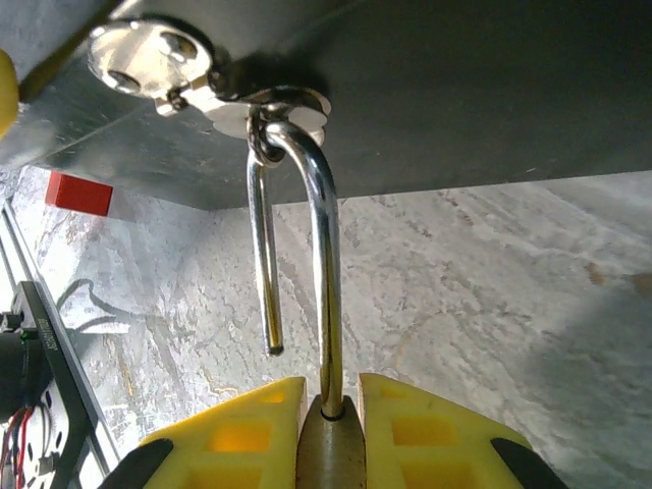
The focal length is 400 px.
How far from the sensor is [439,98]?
6.4 centimetres

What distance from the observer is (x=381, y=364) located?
110 millimetres

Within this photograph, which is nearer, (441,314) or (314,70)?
(314,70)

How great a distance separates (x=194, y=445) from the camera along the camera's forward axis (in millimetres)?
63

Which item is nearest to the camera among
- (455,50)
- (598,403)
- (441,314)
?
(455,50)

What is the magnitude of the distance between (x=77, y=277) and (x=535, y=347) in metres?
0.297

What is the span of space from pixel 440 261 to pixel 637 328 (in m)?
0.043

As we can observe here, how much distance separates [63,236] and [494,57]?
0.355m

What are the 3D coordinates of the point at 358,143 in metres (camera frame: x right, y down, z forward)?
(0.006, -0.021, 0.083)

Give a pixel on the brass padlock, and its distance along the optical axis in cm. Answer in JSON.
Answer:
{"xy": [331, 454], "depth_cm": 7.0}

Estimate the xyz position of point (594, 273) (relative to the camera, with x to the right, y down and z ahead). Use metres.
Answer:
(0.055, 0.006, 0.081)

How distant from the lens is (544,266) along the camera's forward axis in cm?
8.8

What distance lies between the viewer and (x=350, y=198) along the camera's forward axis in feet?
0.419

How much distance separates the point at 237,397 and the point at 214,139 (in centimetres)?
5.6

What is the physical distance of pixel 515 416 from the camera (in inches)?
3.40

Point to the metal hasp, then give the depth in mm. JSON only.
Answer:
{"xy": [267, 110], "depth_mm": 66}

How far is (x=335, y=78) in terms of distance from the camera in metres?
0.062

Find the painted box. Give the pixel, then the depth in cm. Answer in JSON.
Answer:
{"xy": [458, 92], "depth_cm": 6.2}

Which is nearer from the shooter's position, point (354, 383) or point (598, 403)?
point (598, 403)

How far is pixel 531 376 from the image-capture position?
8.6 centimetres
